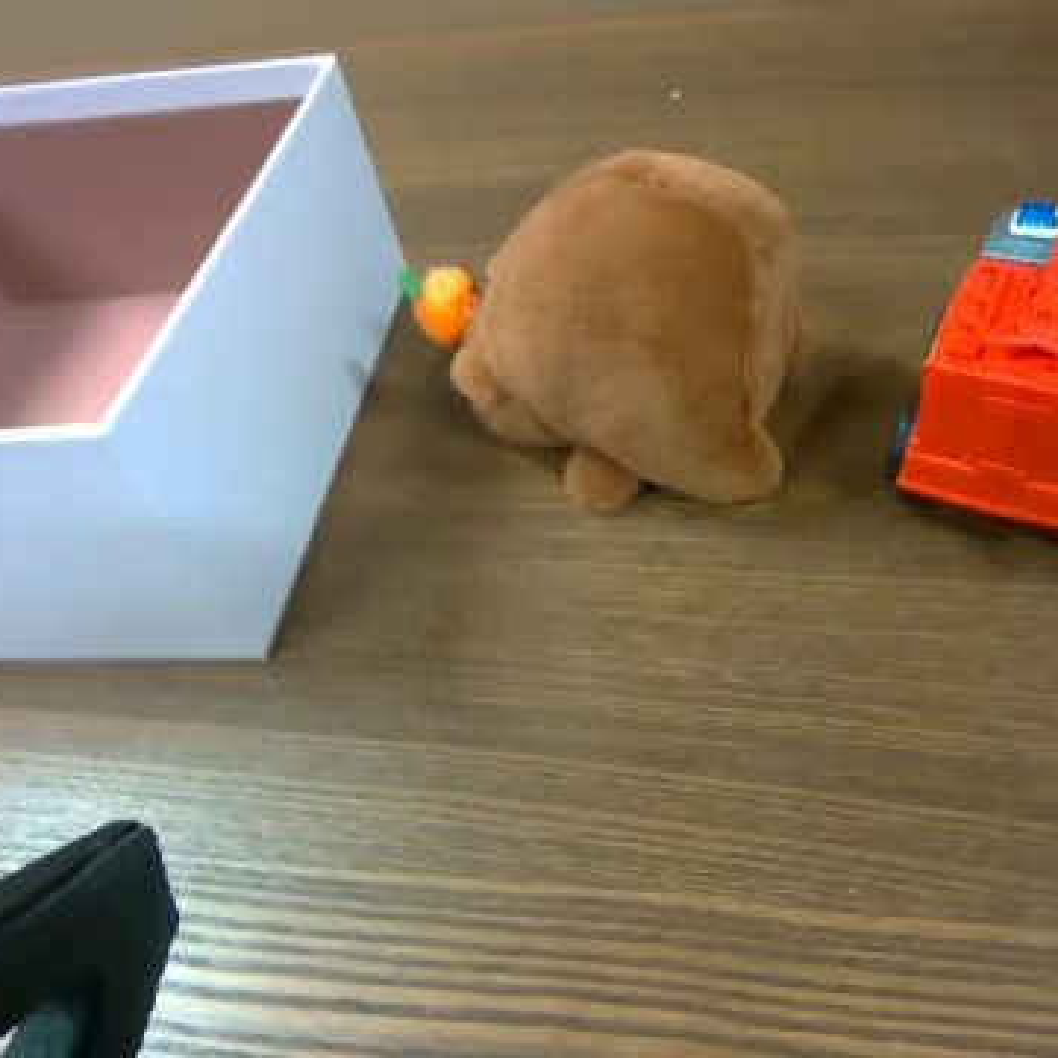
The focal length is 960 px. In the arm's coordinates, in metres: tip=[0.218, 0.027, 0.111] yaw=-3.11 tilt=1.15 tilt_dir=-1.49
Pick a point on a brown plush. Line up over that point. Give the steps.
Brown plush: pixel (627, 357)
Where the gripper would land: below the picture
Gap right in the picture: about -0.009 m
Gap up in the picture: about 0.166 m
Picture right, in the arm's axes = (cos(yaw), sin(yaw)) = (cos(-3.11), sin(-3.11)) = (-1.000, -0.032)
Picture up, in the arm's axes = (-sin(yaw), cos(yaw)) = (0.032, -1.000)
Move = gap right * picture right + gap up * picture up = -0.009 * (-1.000, -0.032) + 0.166 * (0.032, -1.000) = (0.014, -0.166) m
Target = tip + move = (0.218, 0.027) + (0.014, -0.166) = (0.232, -0.139) m
Distance to move = sqrt(0.014^2 + (-0.166)^2) = 0.167 m
Lined up before the move (within 0.02 m)? 0.167 >= 0.02, so no
